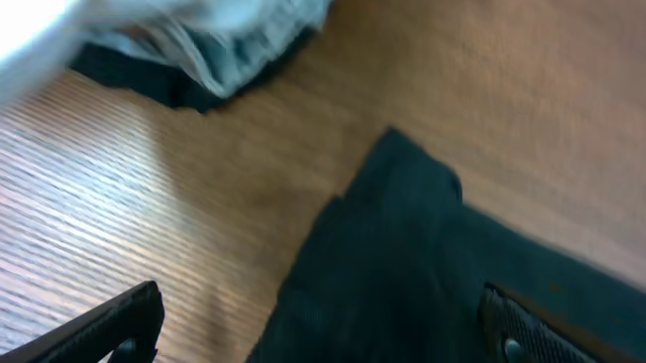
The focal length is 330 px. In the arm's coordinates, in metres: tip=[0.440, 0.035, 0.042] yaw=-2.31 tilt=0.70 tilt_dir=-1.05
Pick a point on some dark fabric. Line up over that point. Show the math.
Dark fabric: pixel (402, 253)
Spot straight below the gripper: (290, 281)
Gap right in the picture ≈ 0.055 m
Gap up in the picture ≈ 0.012 m
Picture right, in the arm's axes = (cos(yaw), sin(yaw)) = (cos(-2.31), sin(-2.31)) = (-0.674, -0.739)
Picture up, in the arm's axes = (-sin(yaw), cos(yaw)) = (0.739, -0.674)
Move = gap right * picture right + gap up * picture up = 0.055 * (-0.674, -0.739) + 0.012 * (0.739, -0.674) = (-0.028, -0.049) m
Goal = tip + move = (0.440, 0.035) + (-0.028, -0.049) = (0.412, -0.014) m
Distance to move = sqrt((-0.028)^2 + (-0.049)^2) = 0.056 m
Already lined up (within 0.02 m)? 0.056 >= 0.02, so no
